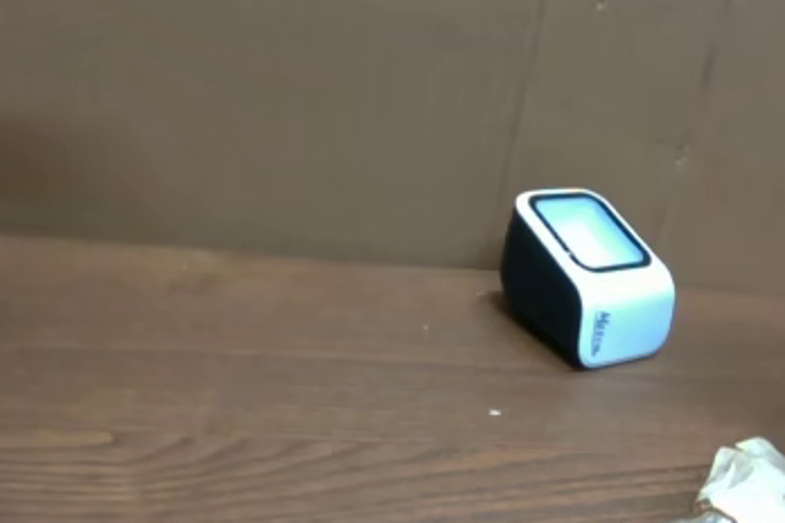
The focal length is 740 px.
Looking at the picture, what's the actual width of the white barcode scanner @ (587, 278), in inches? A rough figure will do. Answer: Close to 4 in.
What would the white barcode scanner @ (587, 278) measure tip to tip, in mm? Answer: It's about 145 mm long.
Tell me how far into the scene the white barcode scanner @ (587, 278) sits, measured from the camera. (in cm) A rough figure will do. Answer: 49 cm from the camera.
